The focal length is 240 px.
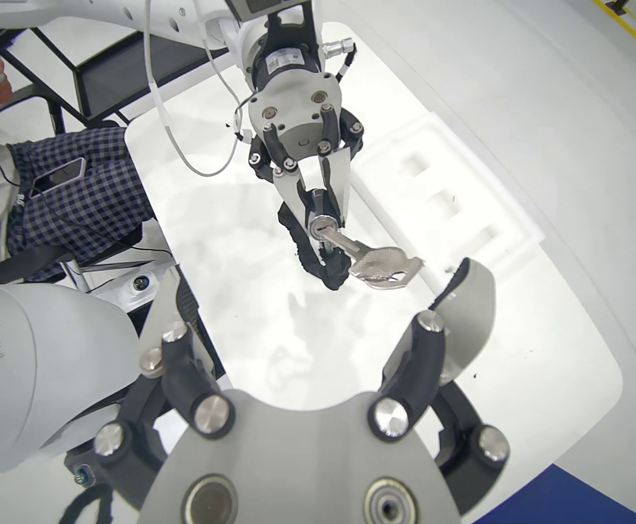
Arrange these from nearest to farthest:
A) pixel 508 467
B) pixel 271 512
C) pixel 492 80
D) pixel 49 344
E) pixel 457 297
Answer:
pixel 271 512 < pixel 457 297 < pixel 49 344 < pixel 508 467 < pixel 492 80

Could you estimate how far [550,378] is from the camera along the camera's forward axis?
0.359 m

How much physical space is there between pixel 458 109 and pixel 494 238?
43.18 inches

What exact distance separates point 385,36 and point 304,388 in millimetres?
1719

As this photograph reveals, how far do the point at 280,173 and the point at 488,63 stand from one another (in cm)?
172.2

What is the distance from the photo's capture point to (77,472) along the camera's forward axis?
1.892 feet

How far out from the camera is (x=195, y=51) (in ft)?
2.743

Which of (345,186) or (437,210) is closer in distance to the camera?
(345,186)

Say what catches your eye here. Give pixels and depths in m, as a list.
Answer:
- white foam tray (446, 198): 0.411 m

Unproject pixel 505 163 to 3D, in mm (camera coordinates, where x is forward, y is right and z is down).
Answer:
(1050, 938, -424)

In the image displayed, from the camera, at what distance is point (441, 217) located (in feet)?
1.332

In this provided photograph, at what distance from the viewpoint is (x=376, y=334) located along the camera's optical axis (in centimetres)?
40.0

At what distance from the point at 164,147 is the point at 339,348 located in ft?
1.804

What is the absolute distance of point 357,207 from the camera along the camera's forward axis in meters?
0.452

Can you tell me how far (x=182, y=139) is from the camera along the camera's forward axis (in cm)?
51.1

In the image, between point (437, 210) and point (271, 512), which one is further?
point (437, 210)

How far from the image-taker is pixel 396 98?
48.3 cm

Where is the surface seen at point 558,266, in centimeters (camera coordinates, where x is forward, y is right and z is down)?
(93.7, 109.3, 5.8)
